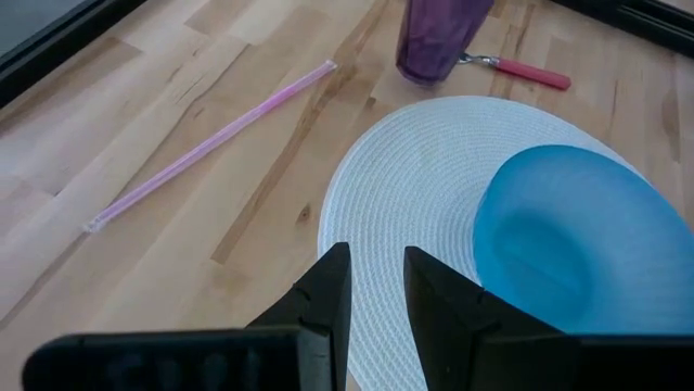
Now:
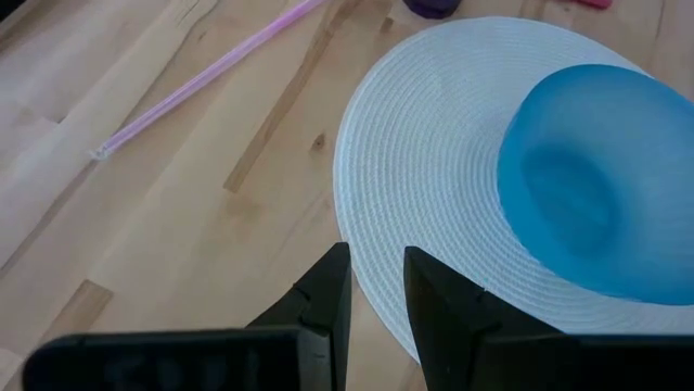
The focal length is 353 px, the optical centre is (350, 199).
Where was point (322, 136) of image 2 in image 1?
[308, 207]
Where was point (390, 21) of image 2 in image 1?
[373, 100]
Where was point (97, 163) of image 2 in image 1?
[88, 235]
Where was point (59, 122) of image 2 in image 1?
[55, 195]
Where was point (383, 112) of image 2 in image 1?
[366, 184]
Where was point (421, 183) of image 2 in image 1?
[402, 252]
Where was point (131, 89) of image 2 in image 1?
[128, 163]
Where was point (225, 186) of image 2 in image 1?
[212, 257]
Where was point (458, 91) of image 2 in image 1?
[435, 164]
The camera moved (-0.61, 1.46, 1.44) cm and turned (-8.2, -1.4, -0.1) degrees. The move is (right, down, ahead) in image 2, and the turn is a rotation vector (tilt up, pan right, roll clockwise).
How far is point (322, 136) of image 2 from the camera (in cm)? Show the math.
Same point in image 1: (308, 207)
Lens distortion: small
With the camera's turn undone = (308, 207) rotated by (8.2, 1.4, 0.1) degrees = (317, 156)
Disparity in y = 156 − 136 = 20 px
Pixels from centre = 156 − 199 = -43 px
Depth = (focal length × move down − pixels from centre × move ahead) / disparity = (353 × 1.46 − (-43) × 1.44) / 20 = (515.38 − (-61.92)) / 20 = 577.3 / 20 = 28.9 cm
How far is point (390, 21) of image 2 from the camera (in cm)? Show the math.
Same point in image 1: (373, 100)
Lens distortion: small
With the camera's turn undone = (373, 100) rotated by (8.2, 1.4, 0.1) degrees = (383, 43)
Disparity in y = 43 − 21 = 22 px
Pixels from centre = 43 − 199 = -156 px
Depth = (focal length × move down − pixels from centre × move ahead) / disparity = (353 × 1.46 − (-156) × 1.44) / 22 = (515.38 − (-224.64)) / 22 = 740.02 / 22 = 33.6 cm
